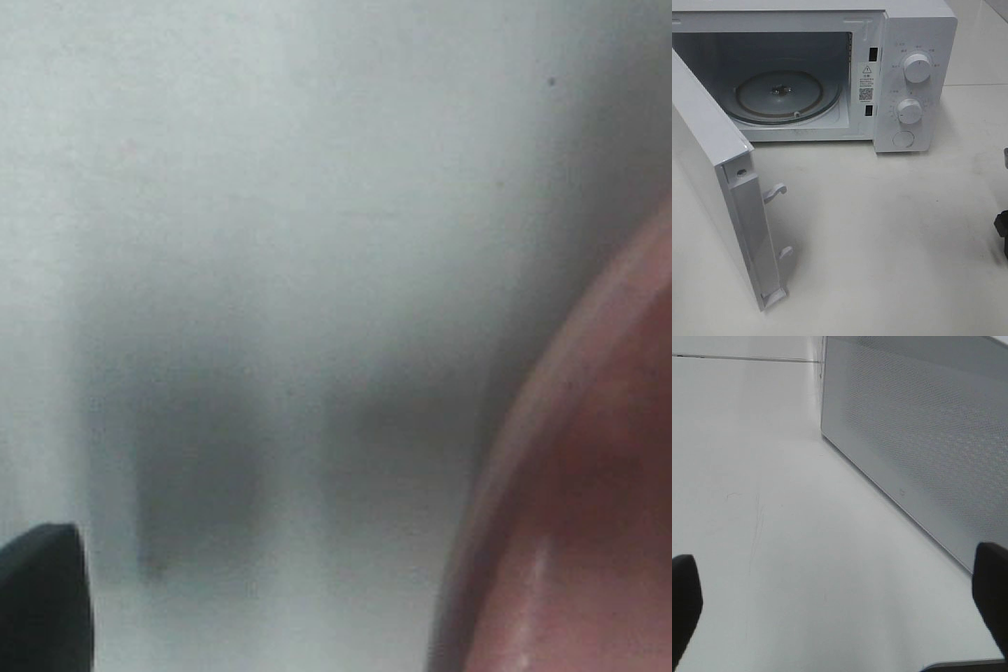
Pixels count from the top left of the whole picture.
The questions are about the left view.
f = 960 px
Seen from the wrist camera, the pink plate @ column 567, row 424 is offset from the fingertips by 2 cm to the right.
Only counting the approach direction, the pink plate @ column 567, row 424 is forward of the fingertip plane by 1 cm.
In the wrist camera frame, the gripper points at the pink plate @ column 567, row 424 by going up.
